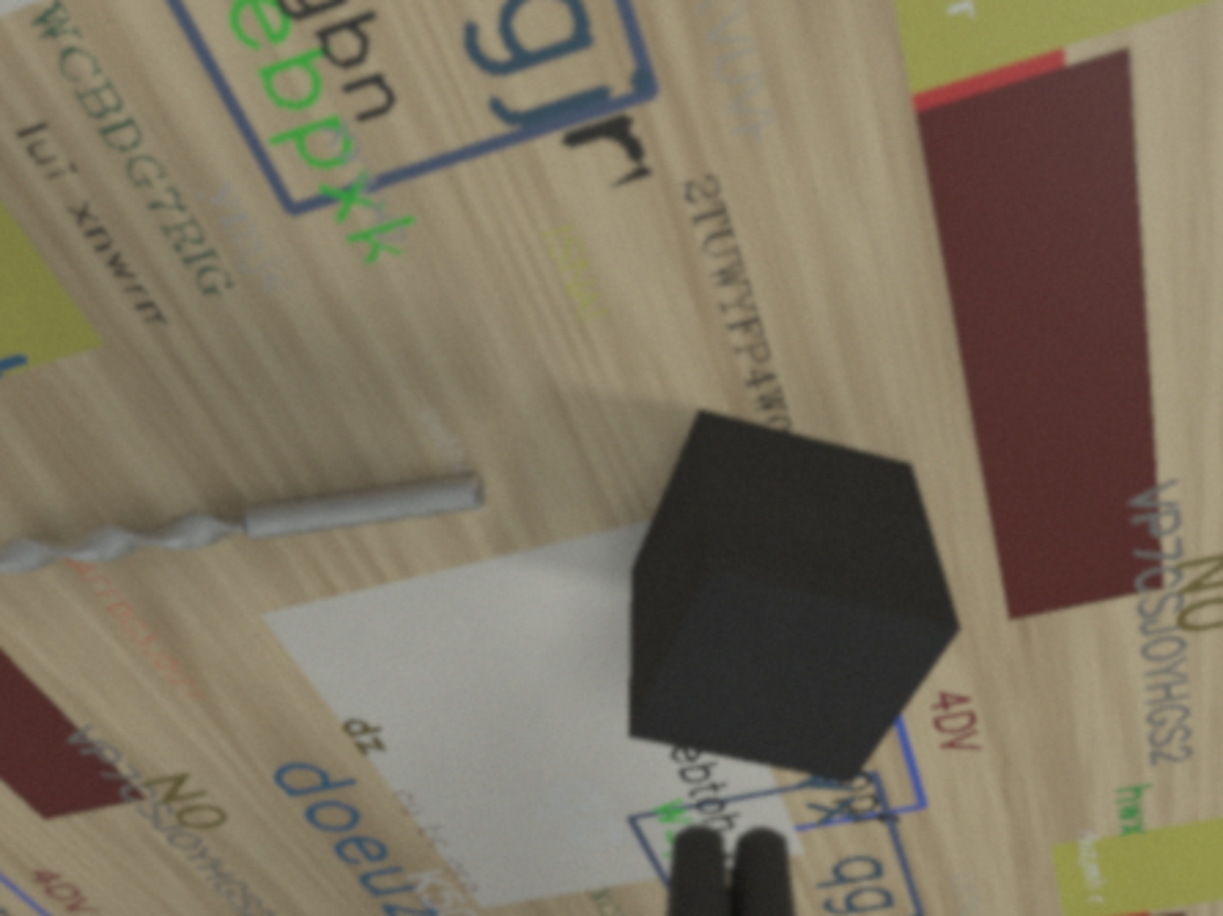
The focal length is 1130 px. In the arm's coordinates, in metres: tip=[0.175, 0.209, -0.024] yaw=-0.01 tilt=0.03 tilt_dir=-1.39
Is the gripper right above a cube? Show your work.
Cube: at (782, 601)
Where the gripper would land: (709, 648)
Offset right in the image: about 0.008 m
Offset up in the image: about 0.008 m
Image right, in the arm's axes = (cos(yaw), sin(yaw)) = (cos(-0.01), sin(-0.01)) = (1.000, -0.010)
Image up, in the arm's axes = (-sin(yaw), cos(yaw)) = (0.010, 1.000)
Move = offset right * image right + offset up * image up = 0.008 * (1.000, -0.010) + 0.008 * (0.010, 1.000) = (0.008, 0.008) m
Goal = tip + move = (0.175, 0.209) + (0.008, 0.008) = (0.183, 0.217) m
Distance to move = sqrt(0.008^2 + 0.008^2) = 0.011 m
Lined up (within 0.02 m)? 0.011 < 0.02, so yes
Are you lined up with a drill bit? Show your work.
Drill bit: at (253, 522)
Where the gripper would land: (709, 648)
Offset right in the image: about -0.056 m
Offset up in the image: about -0.005 m (measured in the arm's xy plane; from this camera angle, the point appears above the landing spot)
Image right, in the arm's axes = (cos(yaw), sin(yaw)) = (cos(-0.01), sin(-0.01)) = (1.000, -0.010)
Image up, in the arm's axes = (-sin(yaw), cos(yaw)) = (0.010, 1.000)
Move = offset right * image right + offset up * image up = -0.056 * (1.000, -0.010) + (-0.005) * (0.010, 1.000) = (-0.056, -0.004) m
Goal = tip + move = (0.175, 0.209) + (-0.056, -0.004) = (0.119, 0.205) m
Distance to move = sqrt((-0.056)^2 + (-0.004)^2) = 0.056 m
Lined up (within 0.02 m)? 0.056 >= 0.02, so no
